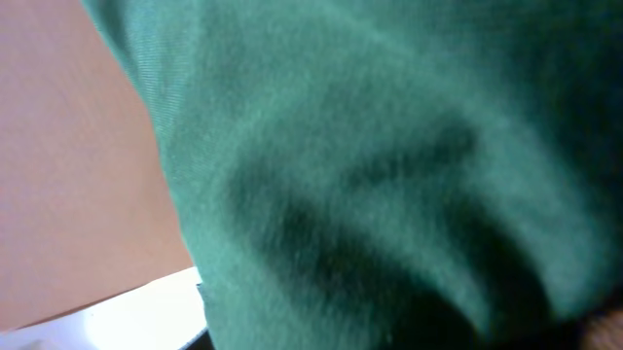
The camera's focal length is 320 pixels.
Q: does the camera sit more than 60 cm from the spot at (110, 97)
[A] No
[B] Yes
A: A
